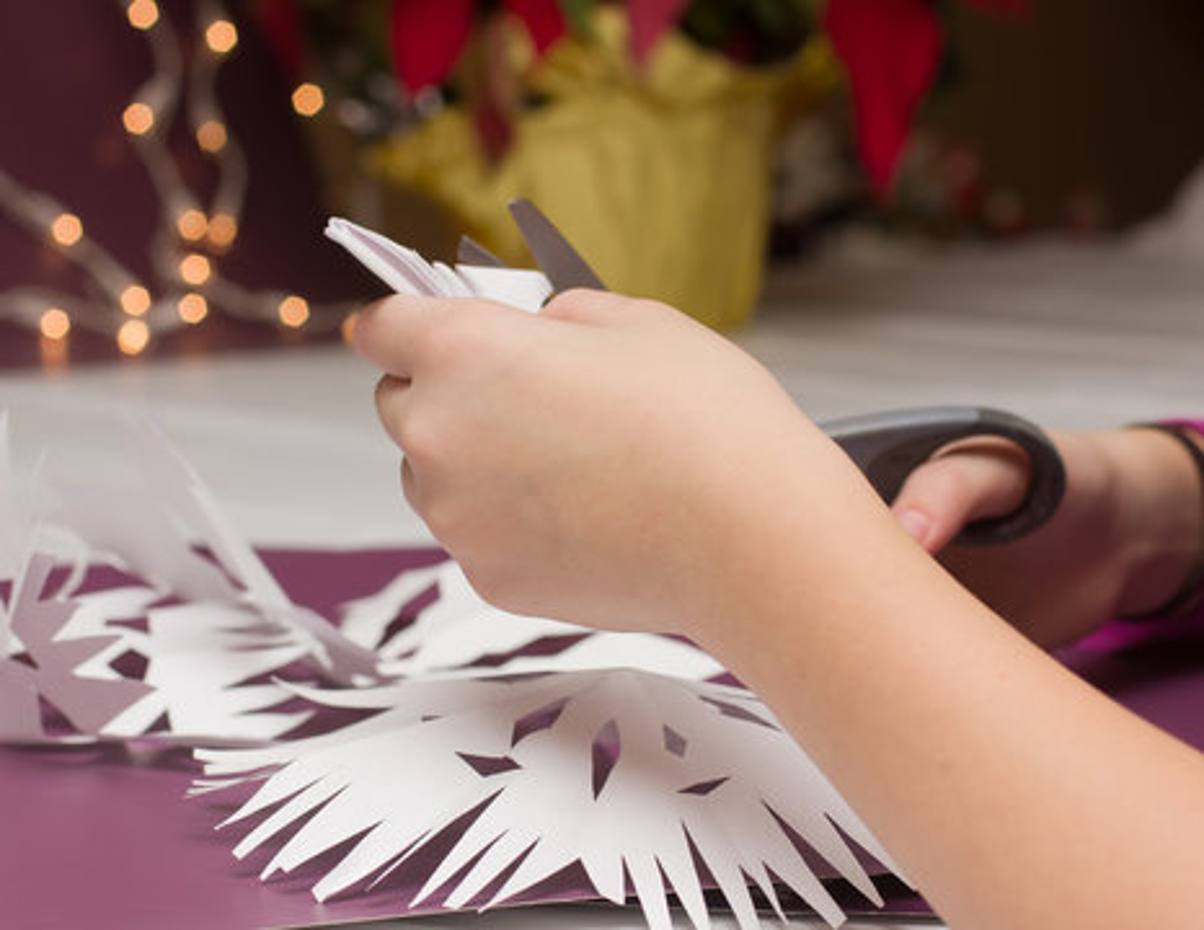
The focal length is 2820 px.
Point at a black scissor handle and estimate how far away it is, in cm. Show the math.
Position in the image: (939, 430)
Edges: (820, 424), (1063, 489)
Size in pixels = √((1063 - 820)² + (489 - 424)²) = 252 px
True size ≈ 7.5 cm
Distance = focal length · true size / size in pixels = 2820 · 7.5 / 252 = 83.9 cm
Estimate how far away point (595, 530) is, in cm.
71.1
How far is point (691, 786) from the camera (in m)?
0.74
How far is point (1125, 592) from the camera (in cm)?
93.8
